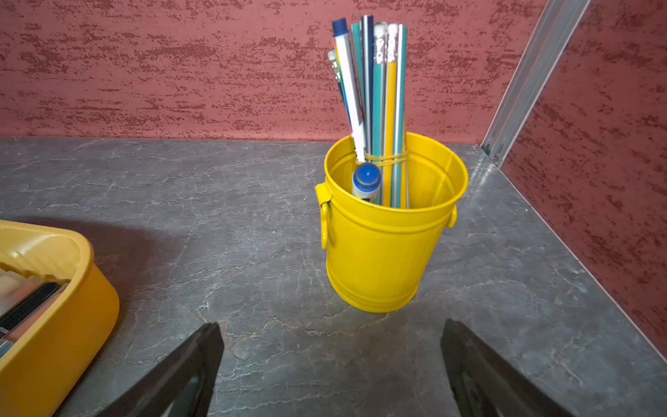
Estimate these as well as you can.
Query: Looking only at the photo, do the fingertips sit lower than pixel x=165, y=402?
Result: no
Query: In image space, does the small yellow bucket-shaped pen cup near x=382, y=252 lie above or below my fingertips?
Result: above
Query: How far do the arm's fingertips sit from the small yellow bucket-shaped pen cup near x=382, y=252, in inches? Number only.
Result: 2.7
